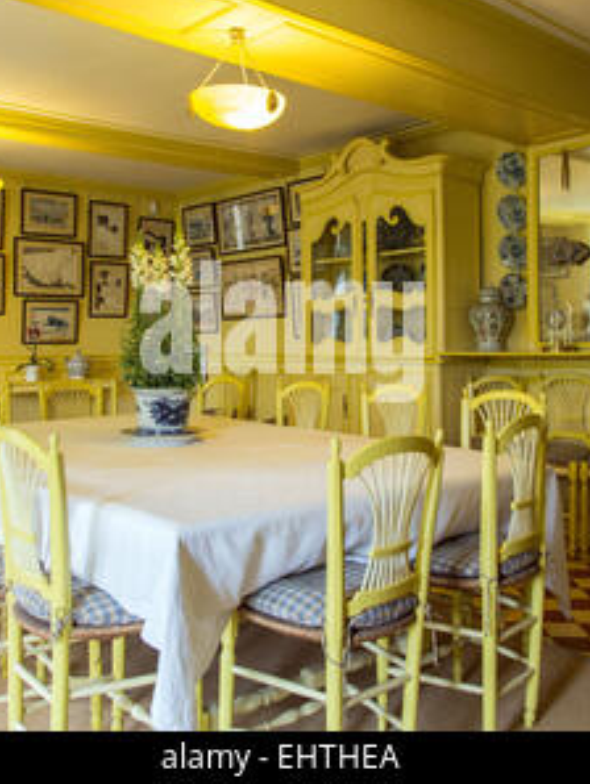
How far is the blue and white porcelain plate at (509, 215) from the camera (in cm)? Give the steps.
Edges: (511, 194), (511, 231)
Actual size ≈ 22.5 cm
Size in the image = 231 - 194 = 37 px
Focal length ≈ 760 px
Distance = focal length × actual size / size in the image = 760 × 22.5 / 37 = 462.2 cm
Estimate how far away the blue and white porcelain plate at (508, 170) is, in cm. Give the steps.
Edges: (510, 151), (510, 189)
Actual size ≈ 23.0 cm
Size in the image = 189 - 151 = 38 px
Distance = focal length × actual size / size in the image = 760 × 23.0 / 38 = 460.0 cm
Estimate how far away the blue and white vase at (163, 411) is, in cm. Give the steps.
Edges: (135, 411), (191, 411)
Actual size ≈ 22.2 cm
Size in the image = 191 - 135 = 56 px
Distance = focal length × actual size / size in the image = 760 × 22.2 / 56 = 301.3 cm
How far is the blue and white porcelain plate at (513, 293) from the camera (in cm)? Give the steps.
Edges: (513, 273), (513, 309)
Actual size ≈ 22.7 cm
Size in the image = 309 - 273 = 36 px
Distance = focal length × actual size / size in the image = 760 × 22.7 / 36 = 479.2 cm
